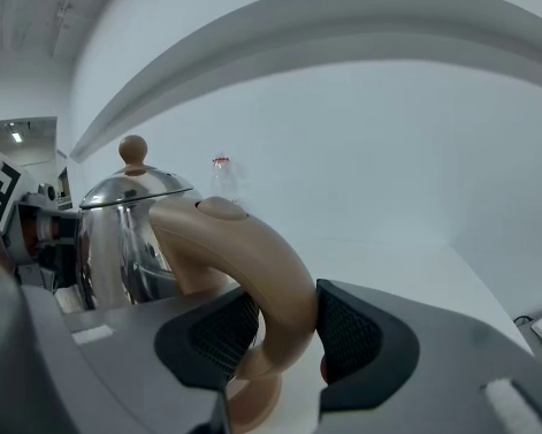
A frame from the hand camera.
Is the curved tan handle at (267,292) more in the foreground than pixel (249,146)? yes
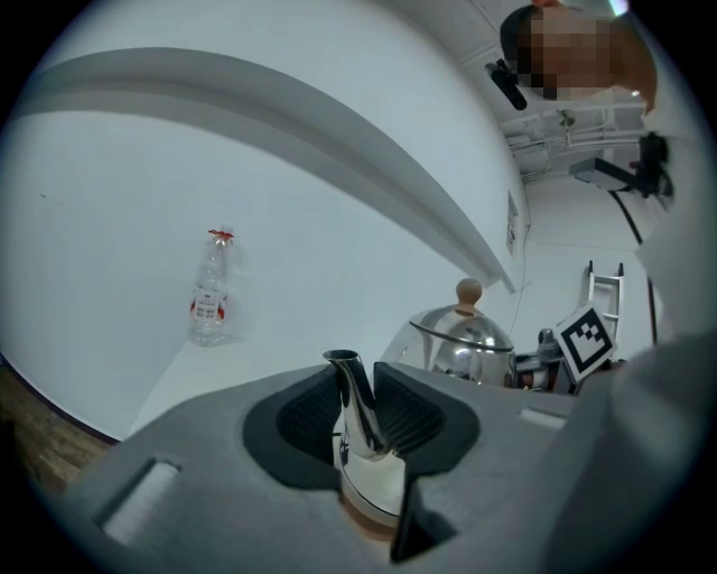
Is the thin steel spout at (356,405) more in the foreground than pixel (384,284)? yes
